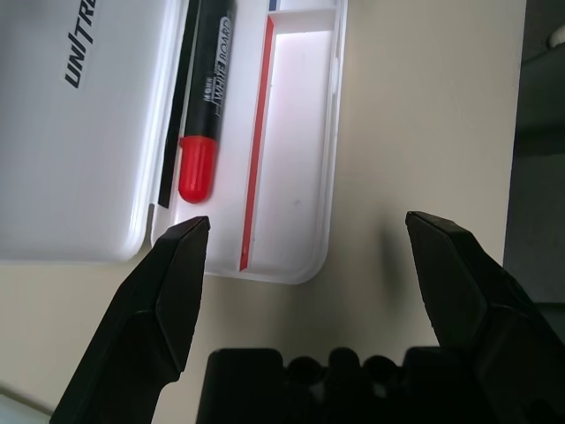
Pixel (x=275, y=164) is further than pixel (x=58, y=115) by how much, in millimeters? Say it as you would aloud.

Thirty-six millimetres.

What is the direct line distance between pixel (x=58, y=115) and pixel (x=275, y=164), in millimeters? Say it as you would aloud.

Ninety-three millimetres.

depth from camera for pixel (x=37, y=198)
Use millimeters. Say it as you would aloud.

One hundred twenty-seven millimetres.

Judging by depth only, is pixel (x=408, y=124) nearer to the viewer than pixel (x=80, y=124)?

No.

